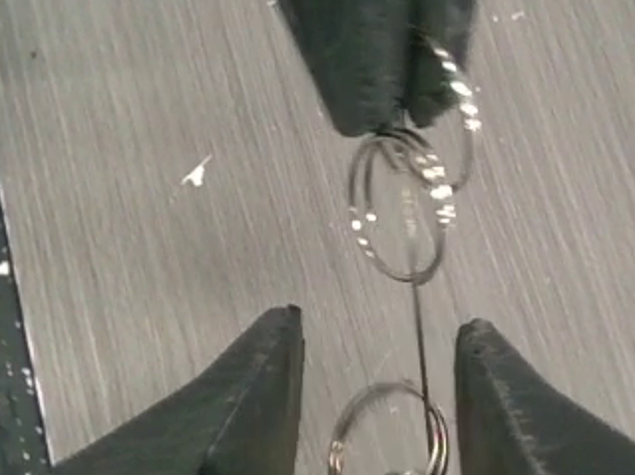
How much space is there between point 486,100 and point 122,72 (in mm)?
221

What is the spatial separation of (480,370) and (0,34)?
41.8 centimetres

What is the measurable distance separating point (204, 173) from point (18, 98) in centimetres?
10.2

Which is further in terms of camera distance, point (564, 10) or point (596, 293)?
point (564, 10)

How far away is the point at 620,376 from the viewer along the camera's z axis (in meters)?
0.512

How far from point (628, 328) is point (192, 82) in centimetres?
30.1

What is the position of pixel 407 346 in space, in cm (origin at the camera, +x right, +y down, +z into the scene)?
(5.1, 6.1, 48.1)

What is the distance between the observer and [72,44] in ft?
1.568

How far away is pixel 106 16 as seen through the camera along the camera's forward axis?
0.488 m

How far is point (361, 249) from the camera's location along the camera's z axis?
491 millimetres

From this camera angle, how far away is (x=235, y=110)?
493mm

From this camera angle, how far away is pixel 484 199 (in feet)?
1.705

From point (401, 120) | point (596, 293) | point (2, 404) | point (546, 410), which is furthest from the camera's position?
point (596, 293)

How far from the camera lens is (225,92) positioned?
0.494 meters

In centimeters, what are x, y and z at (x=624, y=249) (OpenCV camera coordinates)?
(19.7, 0.8, 53.7)

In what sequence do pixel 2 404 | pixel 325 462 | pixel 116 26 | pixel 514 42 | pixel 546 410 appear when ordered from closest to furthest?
pixel 546 410, pixel 2 404, pixel 325 462, pixel 116 26, pixel 514 42

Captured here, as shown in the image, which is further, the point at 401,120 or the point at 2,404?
the point at 2,404

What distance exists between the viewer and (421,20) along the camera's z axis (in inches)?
4.42

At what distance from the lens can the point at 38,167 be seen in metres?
0.456

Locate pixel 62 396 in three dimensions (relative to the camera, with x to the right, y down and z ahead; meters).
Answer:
(-0.122, 0.077, 0.429)

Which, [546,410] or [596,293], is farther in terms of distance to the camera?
[596,293]

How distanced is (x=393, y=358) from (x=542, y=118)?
19.1 cm

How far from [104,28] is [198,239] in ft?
0.425
